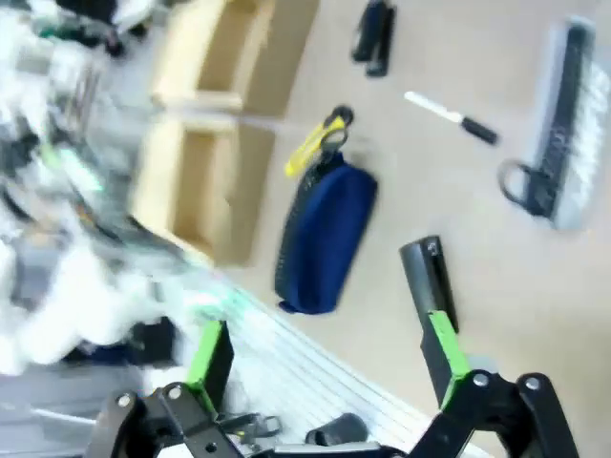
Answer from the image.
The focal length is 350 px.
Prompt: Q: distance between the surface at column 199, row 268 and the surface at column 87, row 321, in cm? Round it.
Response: My estimate is 39 centimeters.

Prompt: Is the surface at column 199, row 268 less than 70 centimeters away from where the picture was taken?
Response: no

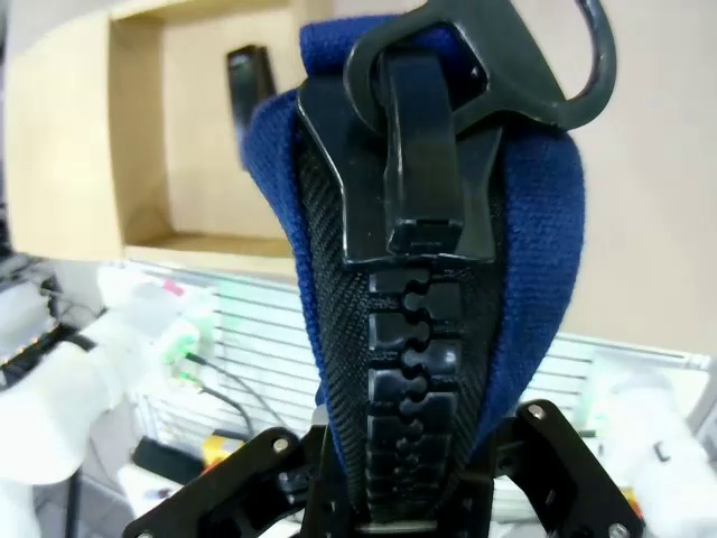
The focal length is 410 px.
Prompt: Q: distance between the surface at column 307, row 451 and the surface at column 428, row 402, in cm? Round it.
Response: My estimate is 5 centimeters.

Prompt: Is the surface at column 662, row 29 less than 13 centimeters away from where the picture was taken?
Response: no

